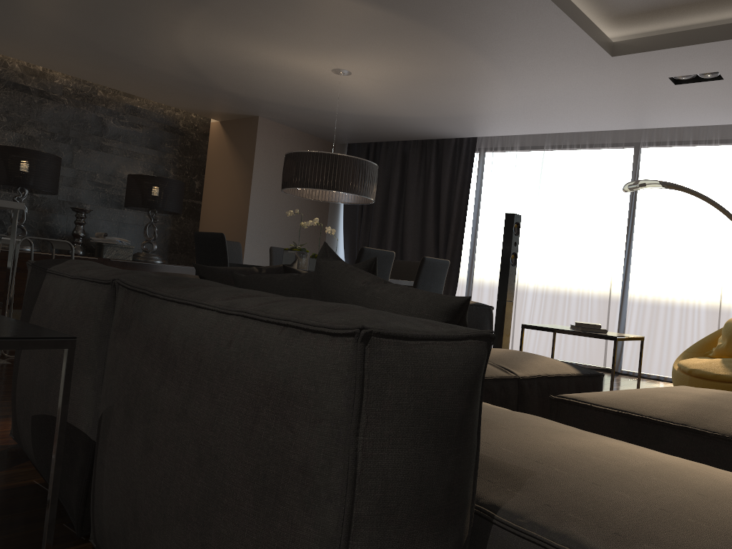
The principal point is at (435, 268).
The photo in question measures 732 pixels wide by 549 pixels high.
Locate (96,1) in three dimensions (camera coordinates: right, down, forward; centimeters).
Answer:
(-239, -188, 444)

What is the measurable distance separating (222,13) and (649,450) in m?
4.20

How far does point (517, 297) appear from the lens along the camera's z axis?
24.1 ft

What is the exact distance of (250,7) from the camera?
428cm

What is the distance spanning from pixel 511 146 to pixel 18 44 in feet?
16.5

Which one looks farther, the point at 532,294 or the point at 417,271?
the point at 532,294

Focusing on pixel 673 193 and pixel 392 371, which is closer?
pixel 392 371

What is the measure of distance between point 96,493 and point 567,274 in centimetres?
612

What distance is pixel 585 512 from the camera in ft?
3.32

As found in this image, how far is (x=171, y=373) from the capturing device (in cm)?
120

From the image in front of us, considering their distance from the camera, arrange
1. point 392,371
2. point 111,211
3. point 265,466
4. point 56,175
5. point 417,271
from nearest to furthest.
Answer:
1. point 392,371
2. point 265,466
3. point 417,271
4. point 56,175
5. point 111,211

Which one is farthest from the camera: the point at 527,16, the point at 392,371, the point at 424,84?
the point at 424,84

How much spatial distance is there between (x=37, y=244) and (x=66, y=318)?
551cm

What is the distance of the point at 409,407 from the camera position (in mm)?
848

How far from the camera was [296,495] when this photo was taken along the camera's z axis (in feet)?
2.83

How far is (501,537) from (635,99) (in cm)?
505

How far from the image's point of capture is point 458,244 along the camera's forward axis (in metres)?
7.69

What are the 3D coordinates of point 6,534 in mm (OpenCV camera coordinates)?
(-1096, 681, 1608)

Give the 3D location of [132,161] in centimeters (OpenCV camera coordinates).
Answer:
(-343, -121, 713)

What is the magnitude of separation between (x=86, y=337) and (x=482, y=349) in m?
1.22

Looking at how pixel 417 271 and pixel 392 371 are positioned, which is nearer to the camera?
pixel 392 371

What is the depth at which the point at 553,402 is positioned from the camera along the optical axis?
2.32 m

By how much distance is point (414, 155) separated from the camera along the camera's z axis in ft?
26.3
